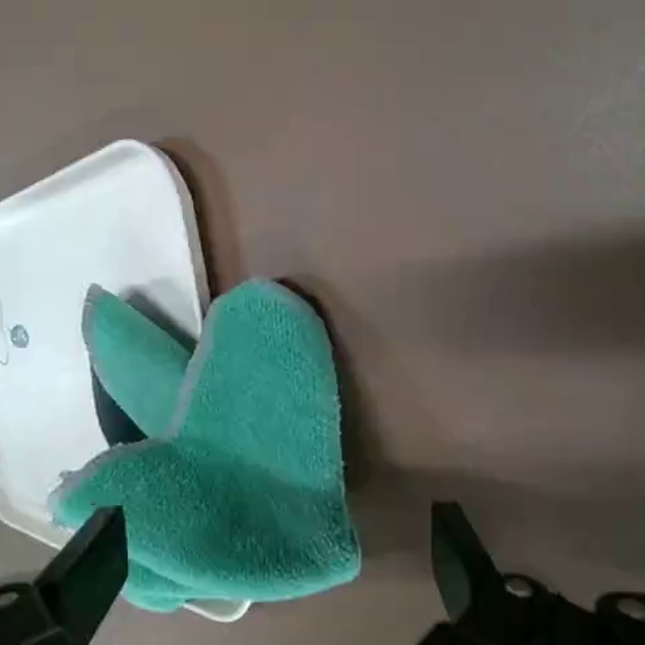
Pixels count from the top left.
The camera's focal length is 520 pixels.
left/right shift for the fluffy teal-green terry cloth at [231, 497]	2 centimetres to the left
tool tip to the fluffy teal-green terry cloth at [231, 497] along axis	2 centimetres
